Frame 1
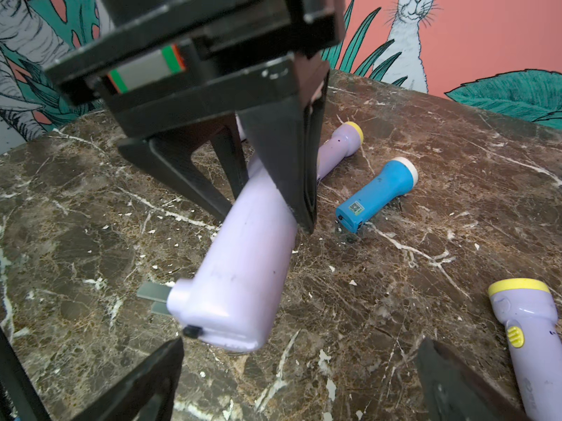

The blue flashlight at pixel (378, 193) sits 296 millimetres from the camera.
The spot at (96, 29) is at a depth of 544 millimetres.
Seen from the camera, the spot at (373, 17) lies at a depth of 508 millimetres.
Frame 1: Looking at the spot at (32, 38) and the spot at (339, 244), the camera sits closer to the spot at (339, 244).
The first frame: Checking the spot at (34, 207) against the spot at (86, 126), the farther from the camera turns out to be the spot at (86, 126).
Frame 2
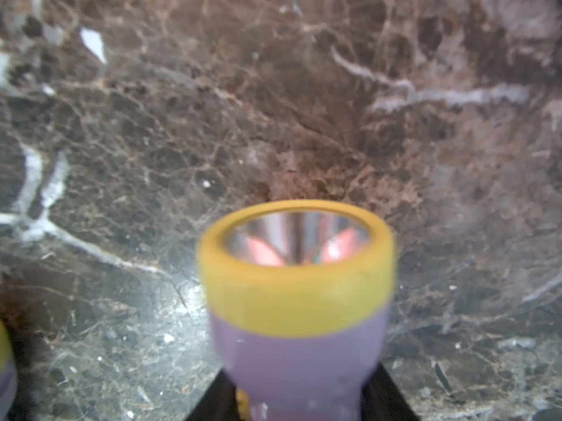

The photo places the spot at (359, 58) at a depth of 70 millimetres.
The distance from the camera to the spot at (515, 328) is 86 millimetres.
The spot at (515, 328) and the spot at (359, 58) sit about 112 millimetres from each other.
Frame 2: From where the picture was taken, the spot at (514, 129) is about 70 millimetres away.
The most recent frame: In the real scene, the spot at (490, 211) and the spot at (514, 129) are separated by 25 millimetres, point to point.
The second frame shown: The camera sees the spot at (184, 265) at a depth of 90 millimetres.
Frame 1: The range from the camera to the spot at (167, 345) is 90 millimetres.
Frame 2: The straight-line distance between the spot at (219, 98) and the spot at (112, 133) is 36 millimetres.
